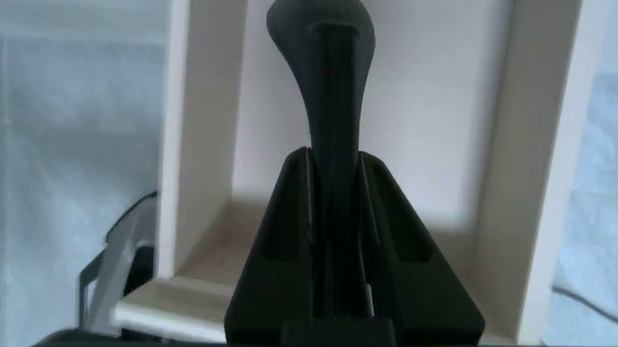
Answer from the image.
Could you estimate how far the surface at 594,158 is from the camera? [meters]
Maybe 0.693m.
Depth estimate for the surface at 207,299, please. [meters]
Roughly 0.323m from the viewpoint.
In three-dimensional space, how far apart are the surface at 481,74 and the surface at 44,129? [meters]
Best guess: 1.158m.
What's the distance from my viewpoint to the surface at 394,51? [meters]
Looks like 0.401m.
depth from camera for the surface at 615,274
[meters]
0.686m, roughly.
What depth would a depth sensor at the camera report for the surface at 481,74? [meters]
Depth: 0.383m.
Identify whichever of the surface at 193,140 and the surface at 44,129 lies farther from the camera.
That would be the surface at 44,129.
